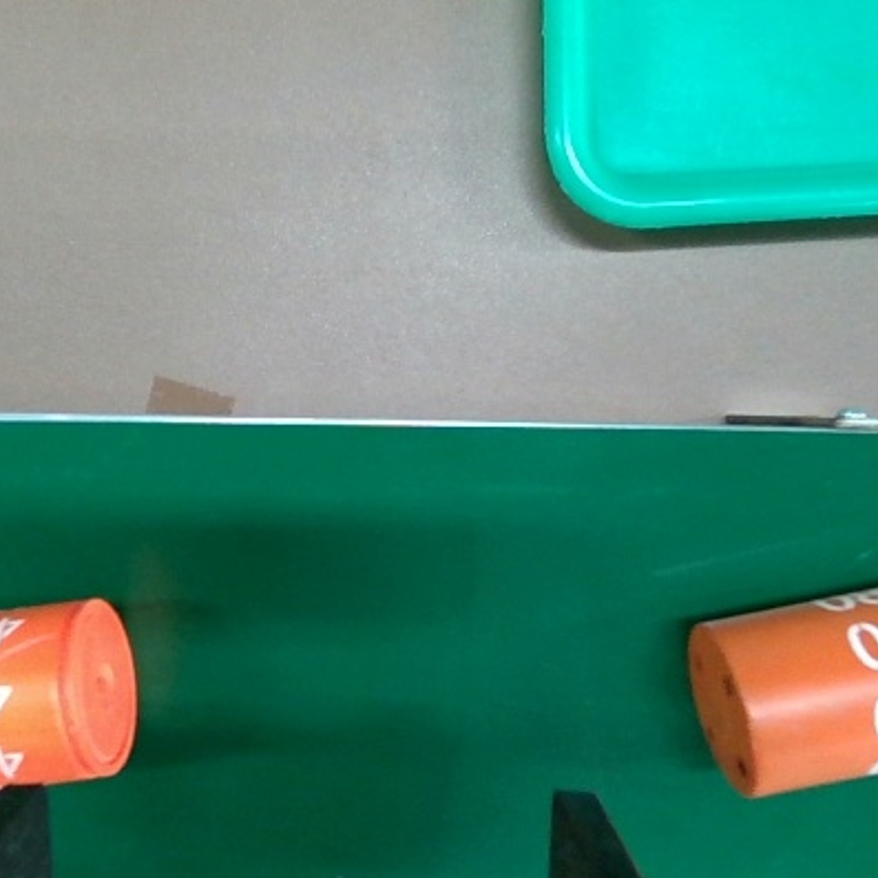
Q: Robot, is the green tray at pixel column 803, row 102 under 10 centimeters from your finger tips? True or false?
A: false
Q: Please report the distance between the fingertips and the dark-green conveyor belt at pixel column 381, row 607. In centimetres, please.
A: 8.2 centimeters
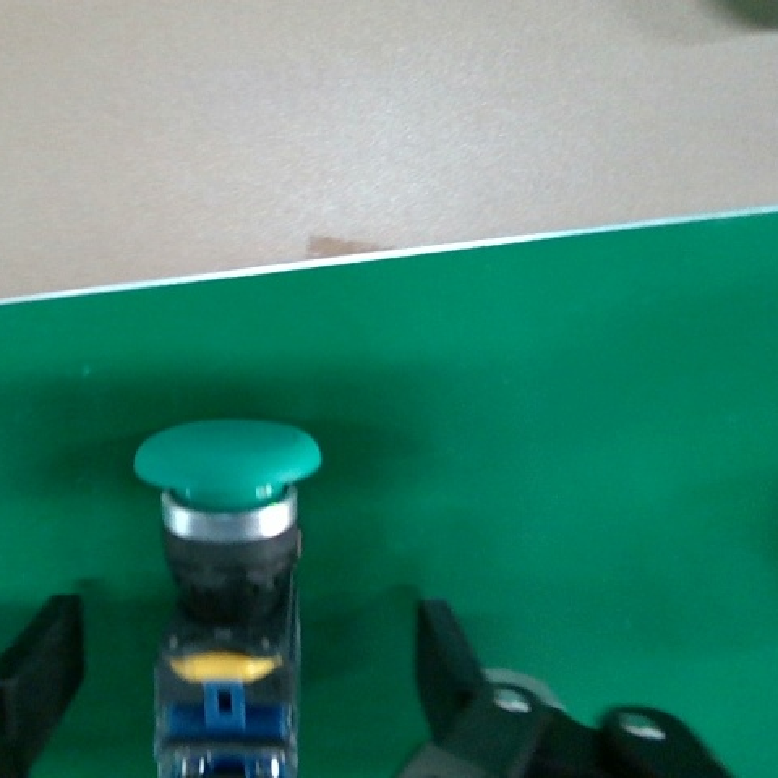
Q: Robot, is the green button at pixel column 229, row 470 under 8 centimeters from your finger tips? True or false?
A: true
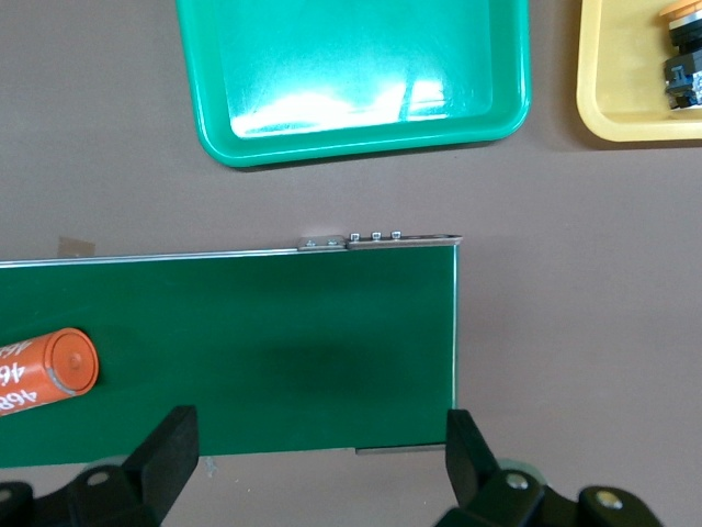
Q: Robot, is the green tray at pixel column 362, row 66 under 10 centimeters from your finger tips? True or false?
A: false
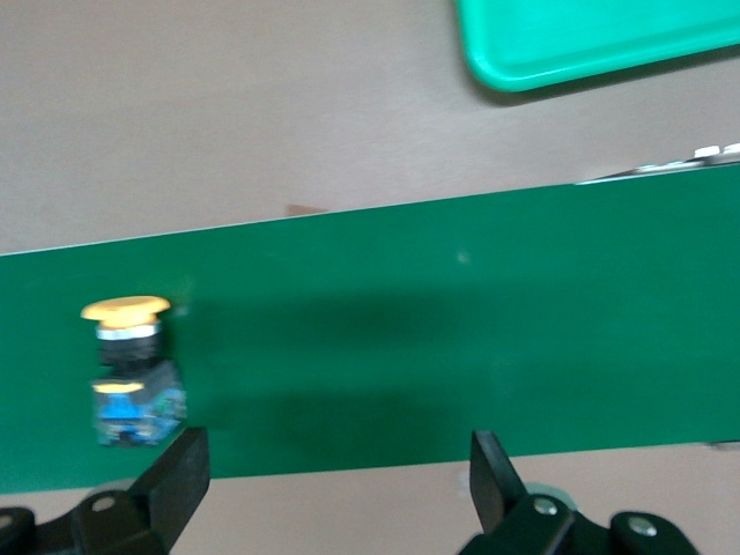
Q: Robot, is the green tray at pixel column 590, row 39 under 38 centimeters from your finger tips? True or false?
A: true
